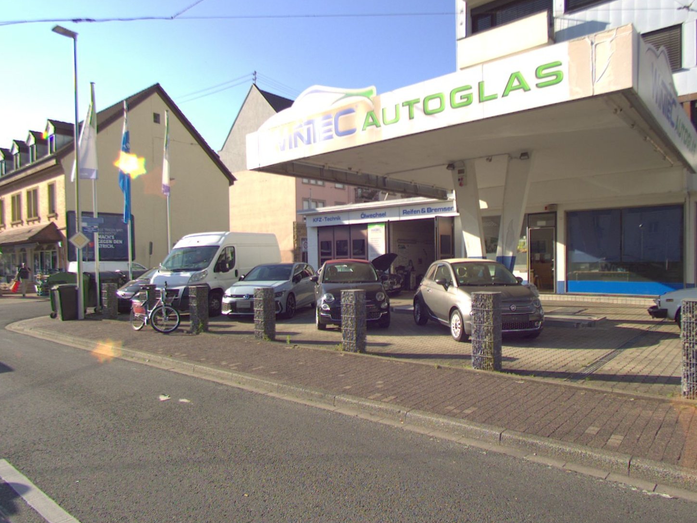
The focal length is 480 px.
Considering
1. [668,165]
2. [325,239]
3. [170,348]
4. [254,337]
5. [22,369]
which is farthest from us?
[325,239]

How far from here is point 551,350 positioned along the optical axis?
7.54 metres

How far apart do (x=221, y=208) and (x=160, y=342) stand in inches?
1060

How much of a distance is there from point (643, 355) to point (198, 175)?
1263 inches

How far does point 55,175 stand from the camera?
2861 centimetres

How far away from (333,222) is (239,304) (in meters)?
12.5

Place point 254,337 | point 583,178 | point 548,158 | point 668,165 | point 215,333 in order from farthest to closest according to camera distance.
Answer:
1. point 583,178
2. point 668,165
3. point 548,158
4. point 215,333
5. point 254,337

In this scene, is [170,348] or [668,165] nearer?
[170,348]

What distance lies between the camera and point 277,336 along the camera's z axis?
9835mm

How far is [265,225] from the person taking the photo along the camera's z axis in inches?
1721

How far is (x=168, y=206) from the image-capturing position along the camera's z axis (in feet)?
106

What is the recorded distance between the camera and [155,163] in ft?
105

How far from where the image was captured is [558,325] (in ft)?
34.0

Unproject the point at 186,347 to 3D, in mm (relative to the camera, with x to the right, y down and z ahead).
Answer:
(-3047, 1584, 9094)

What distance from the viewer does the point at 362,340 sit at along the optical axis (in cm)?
771

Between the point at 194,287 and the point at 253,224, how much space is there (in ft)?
114

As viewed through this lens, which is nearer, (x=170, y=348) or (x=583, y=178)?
(x=170, y=348)

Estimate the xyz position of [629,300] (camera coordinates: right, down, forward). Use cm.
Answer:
(860, 118, 1447)

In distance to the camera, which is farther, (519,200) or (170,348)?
(519,200)

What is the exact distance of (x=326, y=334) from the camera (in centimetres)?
993

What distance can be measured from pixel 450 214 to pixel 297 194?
23671 millimetres

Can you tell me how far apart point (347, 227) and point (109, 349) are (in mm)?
15408

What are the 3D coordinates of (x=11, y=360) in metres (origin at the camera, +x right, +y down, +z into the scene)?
(-5.99, 1.71, 8.63)
